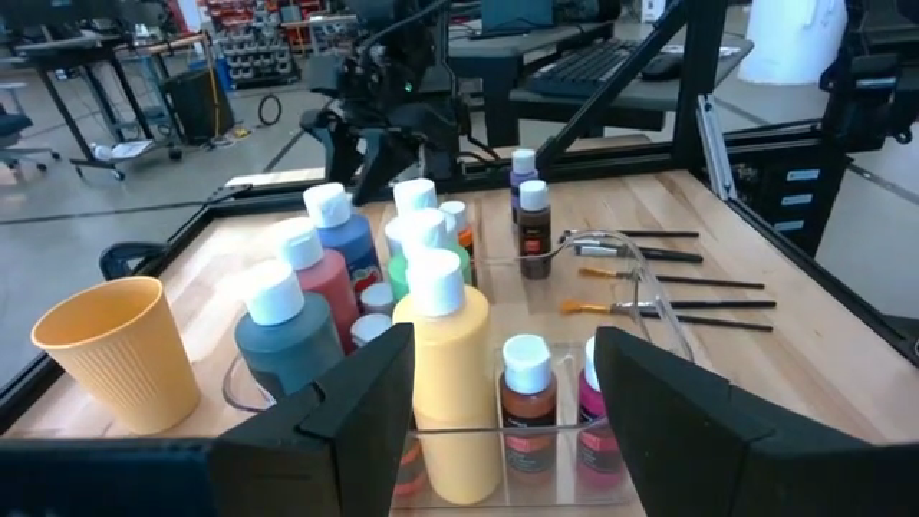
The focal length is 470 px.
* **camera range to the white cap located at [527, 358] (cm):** 25.2
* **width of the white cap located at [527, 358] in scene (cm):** 2.5
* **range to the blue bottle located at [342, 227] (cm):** 31.8
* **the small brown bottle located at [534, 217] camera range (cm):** 45.7
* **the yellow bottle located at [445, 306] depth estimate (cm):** 22.1
